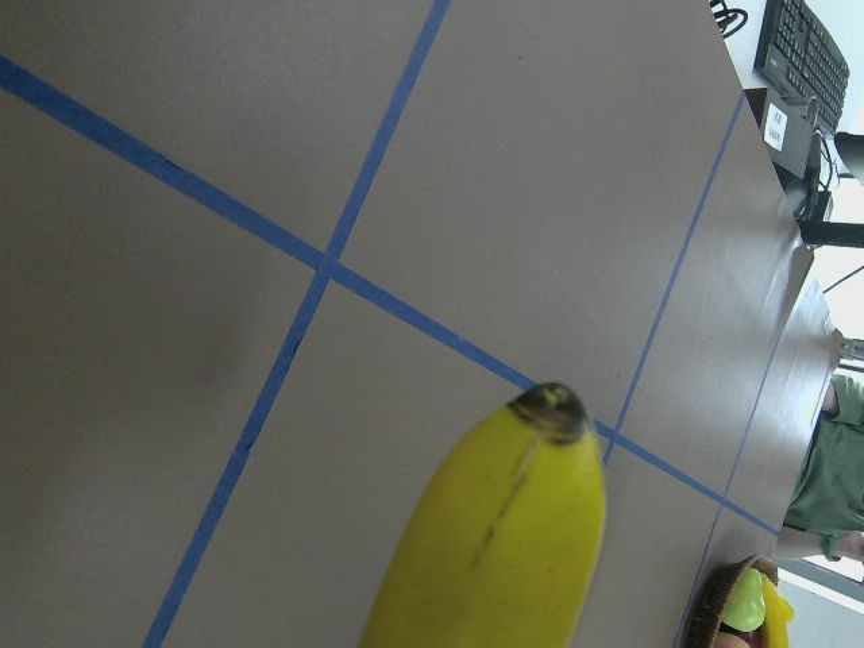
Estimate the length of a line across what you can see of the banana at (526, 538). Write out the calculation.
Real size ≈ 3.9 cm
Edges: (420, 501), (596, 563)
Size in pixels = √((596 - 420)² + (563 - 501)²) = 187 px
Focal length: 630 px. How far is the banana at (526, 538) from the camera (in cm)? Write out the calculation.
Depth = focal length · real size / size in pixels = 630 · 3.9 / 187 = 13.1 cm
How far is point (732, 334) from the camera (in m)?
0.792
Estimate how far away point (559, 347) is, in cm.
51.5
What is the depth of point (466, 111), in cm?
38.7
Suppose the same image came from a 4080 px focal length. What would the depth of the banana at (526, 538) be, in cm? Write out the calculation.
Depth = focal length · real size / size in pixels = 4080 · 3.9 / 187 = 85.1 cm
